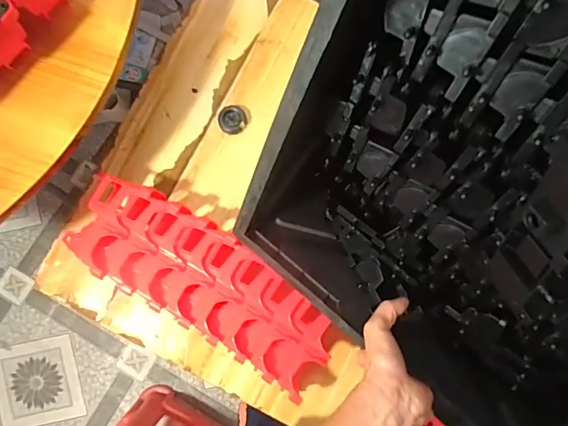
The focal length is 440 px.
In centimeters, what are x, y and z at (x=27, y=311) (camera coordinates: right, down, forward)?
(-70.6, 27.2, 121.4)

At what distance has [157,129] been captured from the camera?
2.458 feet

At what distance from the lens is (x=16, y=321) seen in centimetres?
121.3

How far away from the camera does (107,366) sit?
3.916 ft

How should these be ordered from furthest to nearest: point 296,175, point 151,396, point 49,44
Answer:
point 151,396 > point 49,44 > point 296,175

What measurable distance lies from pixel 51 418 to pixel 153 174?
0.85m

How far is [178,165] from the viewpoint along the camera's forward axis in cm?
73.7

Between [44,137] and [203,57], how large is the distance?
0.31 m

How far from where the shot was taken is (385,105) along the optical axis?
0.38 metres

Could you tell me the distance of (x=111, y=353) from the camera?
1195 mm

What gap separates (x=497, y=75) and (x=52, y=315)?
4.121 feet

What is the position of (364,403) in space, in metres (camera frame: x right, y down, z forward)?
(0.069, 0.163, 0.377)

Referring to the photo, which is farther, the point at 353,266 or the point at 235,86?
the point at 235,86

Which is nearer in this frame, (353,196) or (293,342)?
(353,196)

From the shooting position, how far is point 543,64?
0.30 meters

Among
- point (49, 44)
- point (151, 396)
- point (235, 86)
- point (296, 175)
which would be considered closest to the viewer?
point (296, 175)

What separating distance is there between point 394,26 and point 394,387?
30.0 cm

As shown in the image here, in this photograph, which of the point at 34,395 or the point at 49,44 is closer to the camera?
the point at 49,44

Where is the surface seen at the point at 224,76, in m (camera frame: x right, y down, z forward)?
(-0.102, -0.232, 0.753)

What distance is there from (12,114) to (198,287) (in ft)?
1.09

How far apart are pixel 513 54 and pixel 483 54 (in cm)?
2.2

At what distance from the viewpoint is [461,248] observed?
434mm

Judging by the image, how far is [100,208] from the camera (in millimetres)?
655
